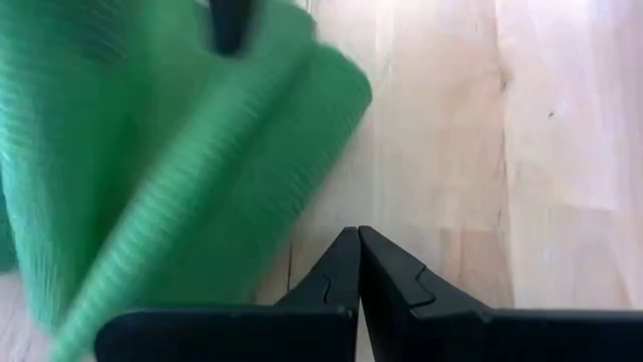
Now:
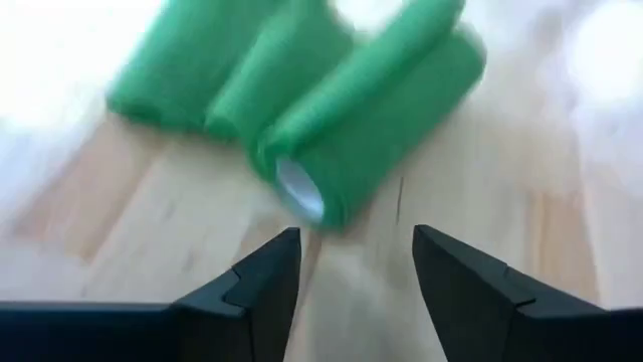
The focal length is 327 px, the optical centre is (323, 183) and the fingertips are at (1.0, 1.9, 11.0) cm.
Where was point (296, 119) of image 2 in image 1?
[91, 294]
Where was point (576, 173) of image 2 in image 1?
[500, 188]
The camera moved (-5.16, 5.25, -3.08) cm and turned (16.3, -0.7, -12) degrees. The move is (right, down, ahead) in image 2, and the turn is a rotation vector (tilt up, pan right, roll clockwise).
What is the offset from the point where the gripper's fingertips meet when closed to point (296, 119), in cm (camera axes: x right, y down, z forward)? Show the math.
In image 1: (91, 294)
Lens distortion: small
With the camera's turn undone = (91, 294) rotated by (-16.3, 0.7, 12) degrees = (37, 349)
Parallax in x = 37 - 296 = -259 px
Pixels from centre = 37 - 323 = -286 px
Depth = (focal length × move right - pixels from centre × move ahead) / parallax = (327 × (-5.16) - (-286) × (-3.08)) / (-259) = (-1687.32 - 880.88) / (-259) = -2568.2 / (-259) = 9.9 cm
Right of the camera = (x - centre x) × depth / focal length = (296 - 323) × 9.9 / 327 = -0.8 cm
Down from the camera = (y - centre y) × depth / focal length = (119 - 183) × 9.9 / 327 = -1.9 cm
Offset = (right, down, depth) - fingertips = (-0.8, -1.9, 9.9) - (1.0, 1.9, 11.0) = (-1.8, -3.8, -1.1) cm
Between the fingers? no
